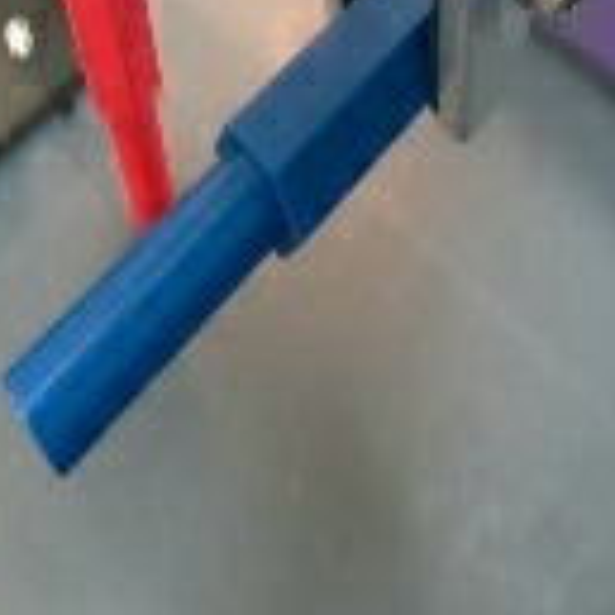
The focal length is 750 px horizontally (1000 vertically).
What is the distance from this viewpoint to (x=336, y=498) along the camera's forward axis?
0.219 m

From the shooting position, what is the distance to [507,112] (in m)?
0.276

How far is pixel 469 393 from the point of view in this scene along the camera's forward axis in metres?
0.231

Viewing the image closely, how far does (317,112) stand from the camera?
0.430 ft

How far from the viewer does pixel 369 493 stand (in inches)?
8.64

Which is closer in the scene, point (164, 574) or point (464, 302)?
point (164, 574)

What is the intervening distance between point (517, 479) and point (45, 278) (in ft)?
0.519

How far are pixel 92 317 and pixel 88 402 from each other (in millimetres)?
10

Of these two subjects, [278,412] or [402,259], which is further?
[402,259]

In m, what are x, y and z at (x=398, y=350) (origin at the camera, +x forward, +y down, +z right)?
(0.238, 0.010, 0.029)

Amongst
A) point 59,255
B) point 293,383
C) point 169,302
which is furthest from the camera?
point 59,255

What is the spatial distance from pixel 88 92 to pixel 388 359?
14.1cm

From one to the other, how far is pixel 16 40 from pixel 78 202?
57 mm

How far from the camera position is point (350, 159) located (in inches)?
5.35

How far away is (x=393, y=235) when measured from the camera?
25.5 centimetres

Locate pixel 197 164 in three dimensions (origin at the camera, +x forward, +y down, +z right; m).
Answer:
(0.270, -0.039, -0.039)

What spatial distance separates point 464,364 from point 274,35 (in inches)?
5.14

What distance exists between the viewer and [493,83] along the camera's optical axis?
0.448 ft

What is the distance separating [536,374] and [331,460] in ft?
0.222

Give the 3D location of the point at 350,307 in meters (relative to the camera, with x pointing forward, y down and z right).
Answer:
(0.244, 0.000, 0.014)

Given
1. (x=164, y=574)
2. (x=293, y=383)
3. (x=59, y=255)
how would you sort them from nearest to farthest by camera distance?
(x=164, y=574), (x=293, y=383), (x=59, y=255)

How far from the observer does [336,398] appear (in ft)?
0.761

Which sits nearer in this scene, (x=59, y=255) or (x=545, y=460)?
(x=545, y=460)
